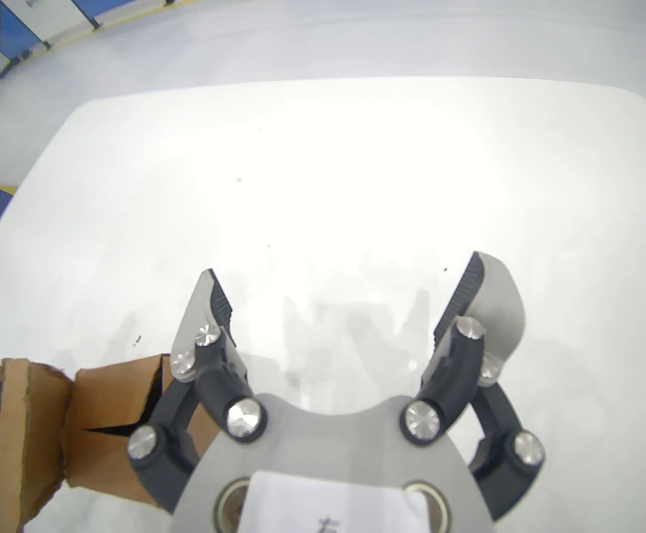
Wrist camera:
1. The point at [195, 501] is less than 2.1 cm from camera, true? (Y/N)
N
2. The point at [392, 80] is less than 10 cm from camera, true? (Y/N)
N
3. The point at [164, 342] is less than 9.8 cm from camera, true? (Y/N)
N
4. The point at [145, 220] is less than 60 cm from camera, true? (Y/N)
Y
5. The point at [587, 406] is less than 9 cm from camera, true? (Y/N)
N
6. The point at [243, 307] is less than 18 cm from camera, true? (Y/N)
N
